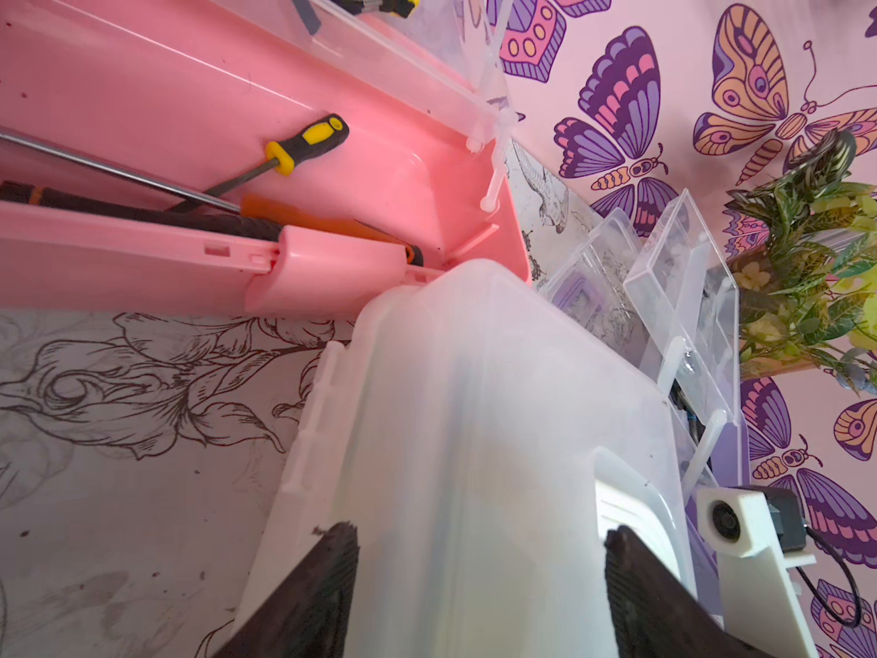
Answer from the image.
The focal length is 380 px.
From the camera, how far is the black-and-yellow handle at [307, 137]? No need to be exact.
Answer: 226 mm
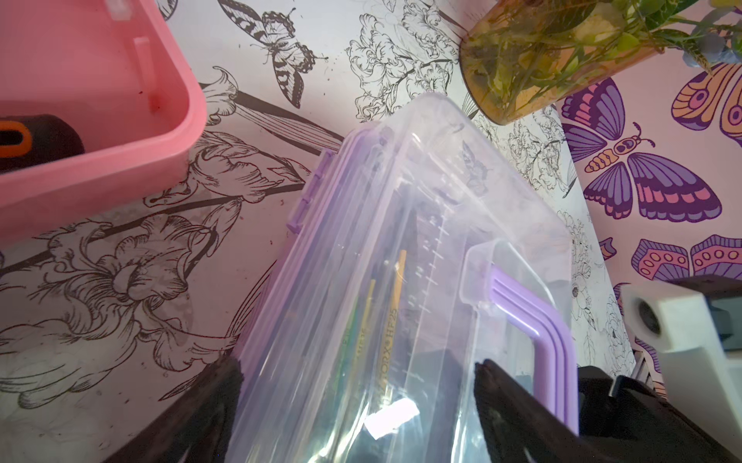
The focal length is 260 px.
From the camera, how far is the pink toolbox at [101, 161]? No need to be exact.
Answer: 96 mm
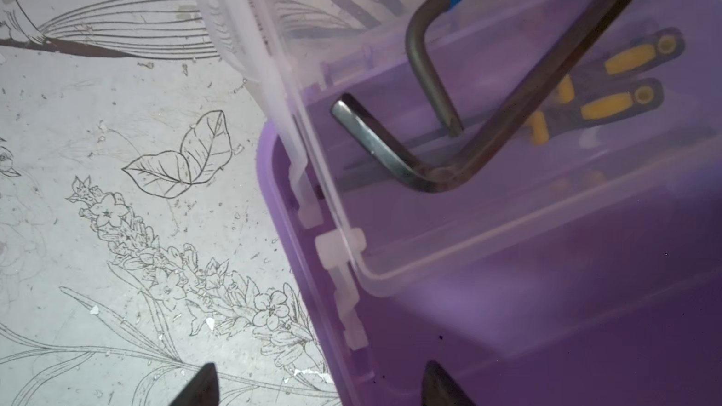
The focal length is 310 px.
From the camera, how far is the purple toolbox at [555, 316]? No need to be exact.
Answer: 170 mm
